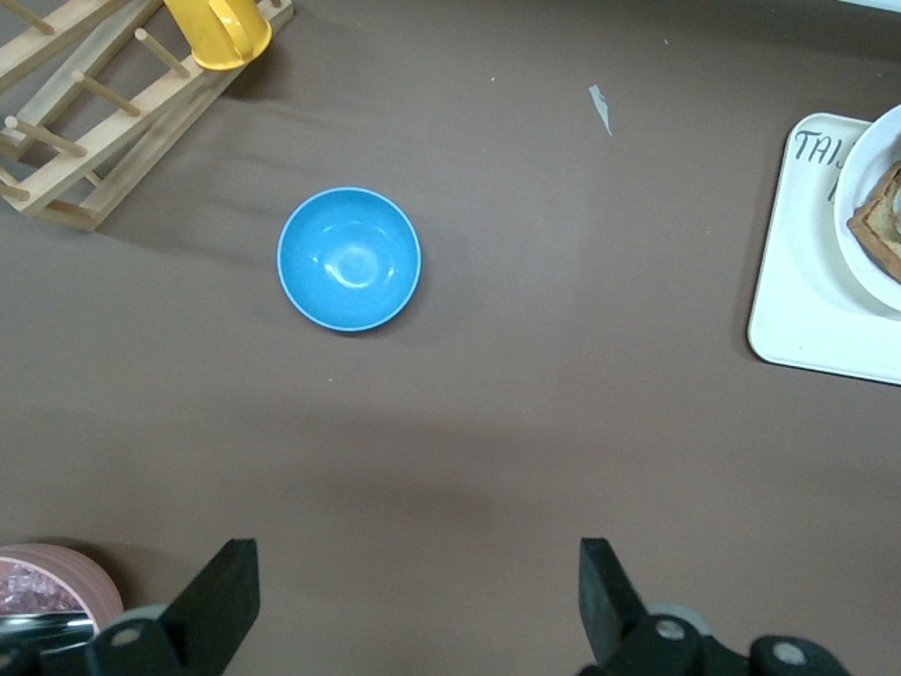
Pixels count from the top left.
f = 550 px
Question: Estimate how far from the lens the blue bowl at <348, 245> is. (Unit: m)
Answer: 0.552m

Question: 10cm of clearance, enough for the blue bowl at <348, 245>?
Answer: Nope

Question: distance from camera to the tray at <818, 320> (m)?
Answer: 0.588m

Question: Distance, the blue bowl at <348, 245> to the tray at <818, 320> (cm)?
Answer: 51.0cm

